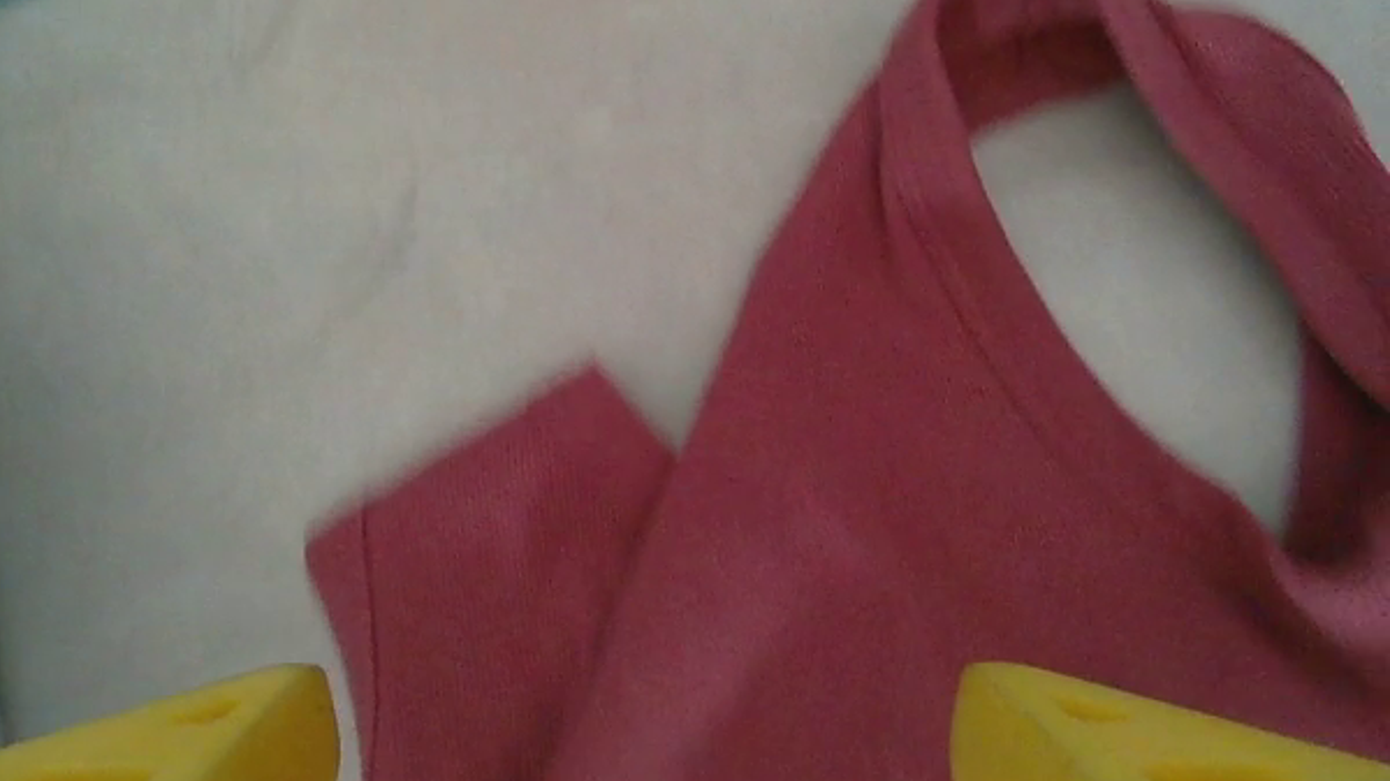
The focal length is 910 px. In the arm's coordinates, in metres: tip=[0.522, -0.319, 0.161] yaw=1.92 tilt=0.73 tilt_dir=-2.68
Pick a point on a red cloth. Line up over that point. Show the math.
Red cloth: at (652, 684)
Going straight down, the gripper lands at: (696, 658)
Offset right in the image ≈ -0.011 m
Offset up in the image ≈ -0.007 m
Image right, in the arm's axes = (cos(yaw), sin(yaw)) = (cos(1.92), sin(1.92)) = (-0.342, 0.940)
Image up, in the arm's axes = (-sin(yaw), cos(yaw)) = (-0.940, -0.342)
Move = offset right × image right + offset up × image up = -0.011 × (-0.342, 0.940) + (-0.007) × (-0.940, -0.342) = (0.010, -0.008) m
New position = tip + move = (0.522, -0.319) + (0.010, -0.008) = (0.532, -0.327) m
Length of the move = √(0.010² + (-0.008)²) = 0.013 m
Lined up before the move (within 0.02 m)? 0.013 < 0.02, so yes
